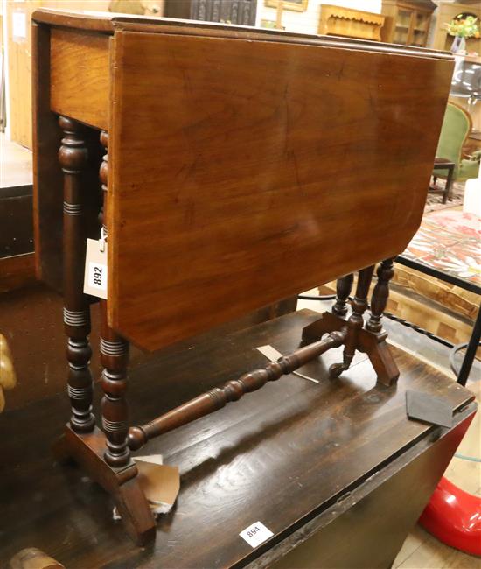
<question>Along whichever side is longest, how long is the turned table leg seen at (113, 366)? Measure in m. Just the number.</question>
<answer>0.52</answer>
<question>Determine whether the wooden table leg base seen at (111, 481) is narrower than 0.13 m.</question>
<answer>yes</answer>
<question>Using depth, how far is the wooden table leg base seen at (111, 481) from the turned table leg seen at (113, 366)? Measure in m. Just the number.</question>
<answer>0.20</answer>
<question>Depth of the turned table leg seen at (113, 366) from the viewer? Measure in m. Just the number.</question>
<answer>1.33</answer>
